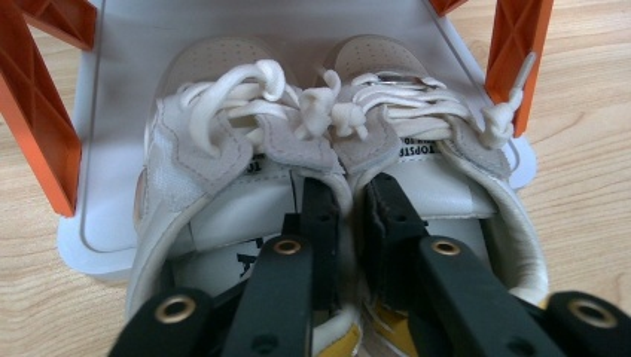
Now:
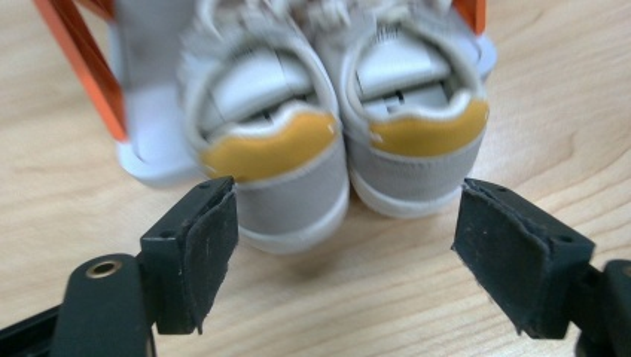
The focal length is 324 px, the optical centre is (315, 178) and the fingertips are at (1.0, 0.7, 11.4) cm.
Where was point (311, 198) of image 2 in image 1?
out of view
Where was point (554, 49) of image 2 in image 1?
[597, 162]
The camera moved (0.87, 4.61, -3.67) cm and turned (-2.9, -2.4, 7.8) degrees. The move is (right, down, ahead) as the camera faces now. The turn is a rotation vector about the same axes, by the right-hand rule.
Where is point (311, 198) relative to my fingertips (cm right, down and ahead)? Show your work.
Match in image 1: out of view, so can't triangulate
Estimated depth ≈ 10.7 cm
Right of the camera = (x - centre x) * depth / focal length = (311 - 315) * 10.7 / 324 = -0.1 cm
Down from the camera = (y - centre y) * depth / focal length = (198 - 178) * 10.7 / 324 = 0.7 cm
From the fingertips = (right, down, depth) - fingertips = (-0.1, 0.7, 10.7) - (1.0, 0.7, 11.4) = (-1.1, 0.0, -0.7) cm
Would the fingertips close on that exact spot? yes
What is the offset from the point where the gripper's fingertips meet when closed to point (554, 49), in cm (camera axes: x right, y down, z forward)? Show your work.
Match in image 1: (597, 162)
Lens distortion: small
With the camera's turn undone = (597, 162) rotated by (2.9, 2.4, -7.8) degrees = (618, 104)
Parallax in x = 618 - 554 = 64 px
Pixels from centre = 618 - 315 = 303 px
Depth = (focal length * move right - pixels from centre * move ahead) / parallax = (324 * 0.87 - 303 * (-3.67)) / 64 = (281.88 - (-1112.01)) / 64 = 1393.89 / 64 = 21.8 cm
Right of the camera ≈ 16.3 cm
Down from the camera ≈ -8.8 cm
From the fingertips = (right, down, depth) - fingertips = (16.3, -8.8, 21.8) - (1.0, 0.7, 11.4) = (15.3, -9.5, 10.4) cm
Would the fingertips close on that exact spot? no
